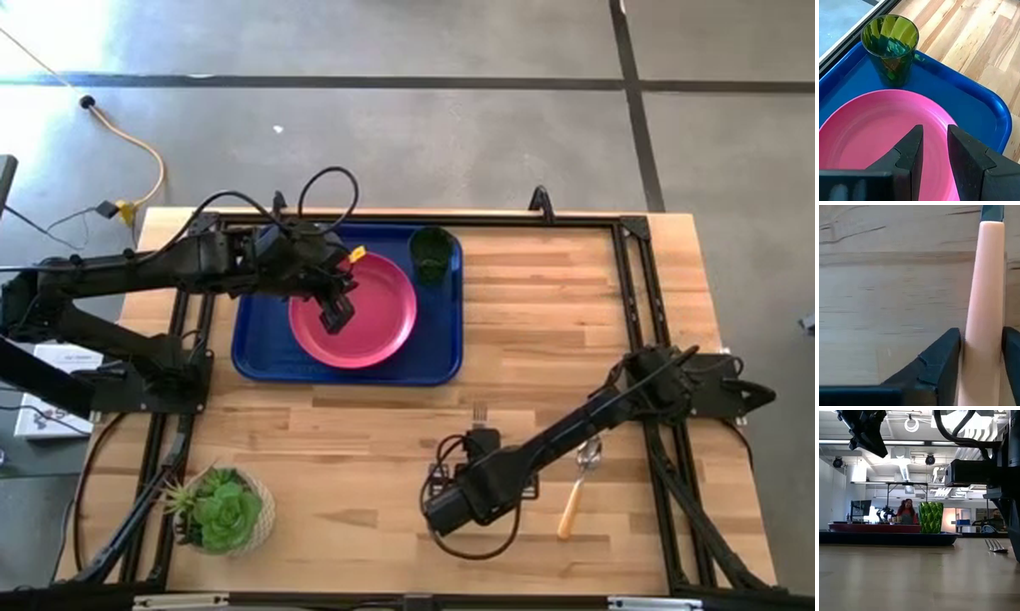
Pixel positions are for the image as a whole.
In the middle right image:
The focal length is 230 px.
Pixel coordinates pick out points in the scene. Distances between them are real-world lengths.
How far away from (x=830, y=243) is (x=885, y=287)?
31mm

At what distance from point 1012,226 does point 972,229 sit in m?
0.017

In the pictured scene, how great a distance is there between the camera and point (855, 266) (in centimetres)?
10.9

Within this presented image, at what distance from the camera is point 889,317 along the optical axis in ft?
0.369

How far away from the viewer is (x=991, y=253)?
0.089 m

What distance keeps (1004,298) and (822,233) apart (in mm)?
87

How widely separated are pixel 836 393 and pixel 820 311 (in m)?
0.088

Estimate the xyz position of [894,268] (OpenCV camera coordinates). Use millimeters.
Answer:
(-11, -17, 106)

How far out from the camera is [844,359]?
12.3cm

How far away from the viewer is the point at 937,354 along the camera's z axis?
3.00 inches

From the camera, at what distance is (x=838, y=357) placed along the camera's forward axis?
123 millimetres

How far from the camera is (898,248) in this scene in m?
0.104

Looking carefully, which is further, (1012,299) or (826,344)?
(826,344)

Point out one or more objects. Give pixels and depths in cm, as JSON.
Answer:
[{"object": "orange-tan handle", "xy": [987, 278], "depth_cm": 9.0}]

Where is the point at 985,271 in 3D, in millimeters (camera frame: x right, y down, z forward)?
(27, -14, 90)

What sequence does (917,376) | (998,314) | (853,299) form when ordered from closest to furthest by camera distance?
1. (917,376)
2. (998,314)
3. (853,299)

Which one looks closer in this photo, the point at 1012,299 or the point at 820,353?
the point at 1012,299

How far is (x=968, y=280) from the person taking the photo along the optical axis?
0.332 feet
